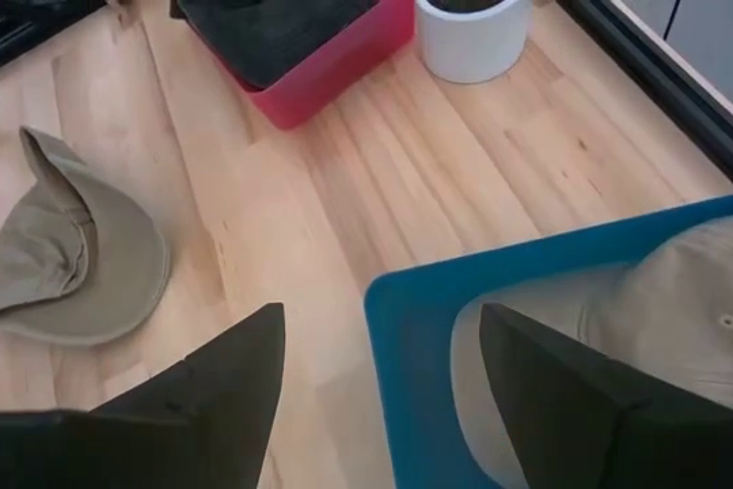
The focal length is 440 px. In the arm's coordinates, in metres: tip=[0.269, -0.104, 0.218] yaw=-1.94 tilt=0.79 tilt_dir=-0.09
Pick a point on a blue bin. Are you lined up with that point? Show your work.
Blue bin: at (417, 313)
Going straight down, the gripper lands at: (446, 393)
Error right in the picture ≈ -0.016 m
Error up in the picture ≈ 0.058 m
Picture right, in the arm's axes = (cos(yaw), sin(yaw)) = (cos(-1.94), sin(-1.94)) = (-0.361, -0.933)
Picture up, in the arm's axes = (-sin(yaw), cos(yaw)) = (0.933, -0.361)
Move = error right × picture right + error up × picture up = -0.016 × (-0.361, -0.933) + 0.058 × (0.933, -0.361) = (0.060, -0.006) m
New position = tip + move = (0.269, -0.104) + (0.060, -0.006) = (0.329, -0.110) m
Length of the move = √(0.060² + (-0.006)²) = 0.060 m
Lined up (within 0.02 m)? 0.060 ≥ 0.02, so no
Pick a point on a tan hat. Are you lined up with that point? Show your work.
Tan hat: at (71, 251)
Going straight down, the gripper lands at: (446, 393)
Error right in the picture ≈ -0.349 m
Error up in the picture ≈ 0.137 m
Picture right, in the arm's axes = (cos(yaw), sin(yaw)) = (cos(-1.94), sin(-1.94)) = (-0.361, -0.933)
Picture up, in the arm's axes = (-sin(yaw), cos(yaw)) = (0.933, -0.361)
Move = error right × picture right + error up × picture up = -0.349 × (-0.361, -0.933) + 0.137 × (0.933, -0.361) = (0.254, 0.276) m
New position = tip + move = (0.269, -0.104) + (0.254, 0.276) = (0.523, 0.172) m
Length of the move = √(0.254² + 0.276²) = 0.375 m
Lined up (within 0.02 m)? 0.375 ≥ 0.02, so no
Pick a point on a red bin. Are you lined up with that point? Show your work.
Red bin: at (337, 68)
Going straight down, the gripper lands at: (446, 393)
Error right in the picture ≈ -0.072 m
Error up in the picture ≈ 0.282 m
Picture right, in the arm's axes = (cos(yaw), sin(yaw)) = (cos(-1.94), sin(-1.94)) = (-0.361, -0.933)
Picture up, in the arm's axes = (-sin(yaw), cos(yaw)) = (0.933, -0.361)
Move = error right × picture right + error up × picture up = -0.072 × (-0.361, -0.933) + 0.282 × (0.933, -0.361) = (0.289, -0.035) m
New position = tip + move = (0.269, -0.104) + (0.289, -0.035) = (0.558, -0.139) m
Length of the move = √(0.289² + (-0.035)²) = 0.291 m
Lined up (within 0.02 m)? 0.291 ≥ 0.02, so no
